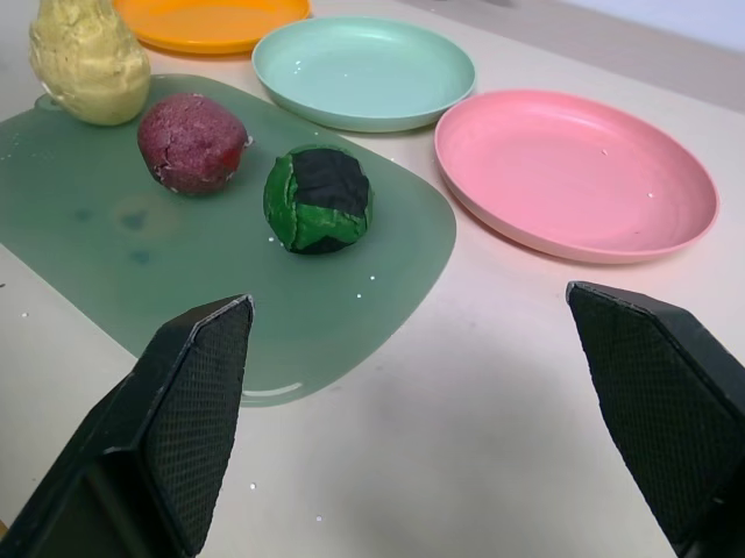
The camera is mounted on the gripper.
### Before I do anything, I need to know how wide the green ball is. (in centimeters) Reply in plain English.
Approximately 5.7 centimetres.

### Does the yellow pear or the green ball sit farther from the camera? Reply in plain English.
I think the yellow pear.

